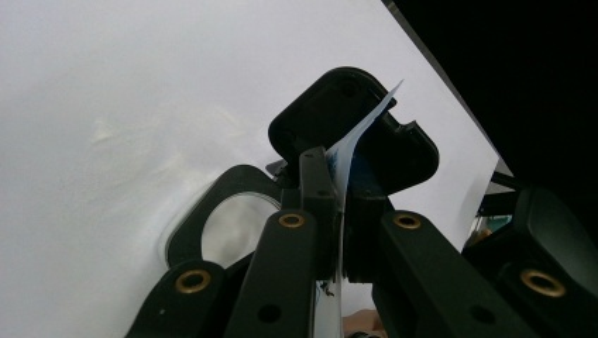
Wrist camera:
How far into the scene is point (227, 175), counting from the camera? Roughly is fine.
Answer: 17 centimeters
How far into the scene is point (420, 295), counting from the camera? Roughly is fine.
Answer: 6 centimeters
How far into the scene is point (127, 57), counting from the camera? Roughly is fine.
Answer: 23 centimeters
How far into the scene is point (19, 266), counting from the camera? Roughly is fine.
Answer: 18 centimeters
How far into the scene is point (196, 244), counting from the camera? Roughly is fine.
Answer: 16 centimeters
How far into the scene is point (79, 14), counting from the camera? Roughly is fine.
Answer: 22 centimeters
